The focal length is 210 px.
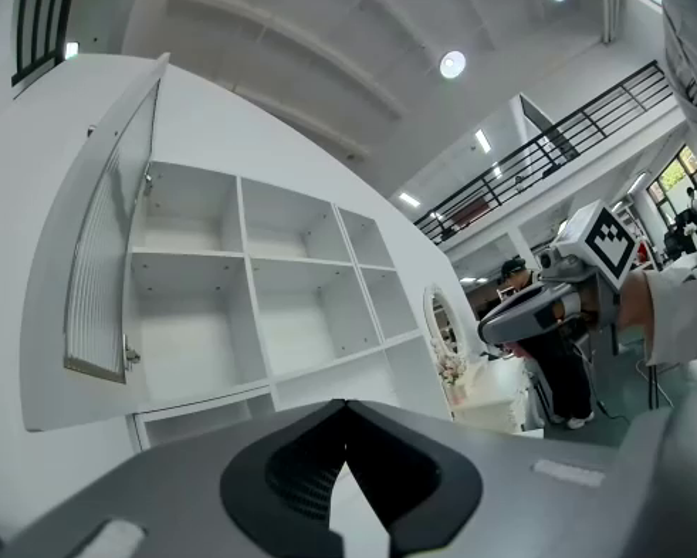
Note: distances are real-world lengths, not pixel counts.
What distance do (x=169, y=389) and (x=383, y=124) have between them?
5603 mm

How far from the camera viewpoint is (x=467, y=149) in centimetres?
467.8

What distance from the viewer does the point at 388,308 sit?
0.99 metres

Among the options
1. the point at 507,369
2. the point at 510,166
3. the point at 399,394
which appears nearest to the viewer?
the point at 399,394

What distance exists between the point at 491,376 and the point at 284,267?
160.5cm

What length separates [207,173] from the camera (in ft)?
1.85

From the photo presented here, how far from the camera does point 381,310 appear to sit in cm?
101.8

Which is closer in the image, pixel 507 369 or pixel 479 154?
pixel 507 369

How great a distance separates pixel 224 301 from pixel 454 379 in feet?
4.07

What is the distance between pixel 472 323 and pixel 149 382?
2.62m

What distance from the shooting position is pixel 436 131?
421.2 centimetres

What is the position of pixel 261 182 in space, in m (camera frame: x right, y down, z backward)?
(-0.290, -0.334, -0.675)

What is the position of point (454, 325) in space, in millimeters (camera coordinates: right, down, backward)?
(947, 402, -1761)

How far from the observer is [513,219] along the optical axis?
3175 millimetres

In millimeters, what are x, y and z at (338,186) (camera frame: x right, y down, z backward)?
(-70, -678, -1522)

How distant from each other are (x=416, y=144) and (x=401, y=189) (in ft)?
3.97

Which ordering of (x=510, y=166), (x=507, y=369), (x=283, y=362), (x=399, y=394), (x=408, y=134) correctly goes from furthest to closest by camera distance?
(x=408, y=134)
(x=510, y=166)
(x=507, y=369)
(x=399, y=394)
(x=283, y=362)

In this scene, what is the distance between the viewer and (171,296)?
20.40 inches

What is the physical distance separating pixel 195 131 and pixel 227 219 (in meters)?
0.73

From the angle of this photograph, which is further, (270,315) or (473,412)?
(473,412)

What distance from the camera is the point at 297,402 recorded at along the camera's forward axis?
2.117ft

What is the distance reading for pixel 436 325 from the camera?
4.772 feet

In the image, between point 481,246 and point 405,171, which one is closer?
point 481,246
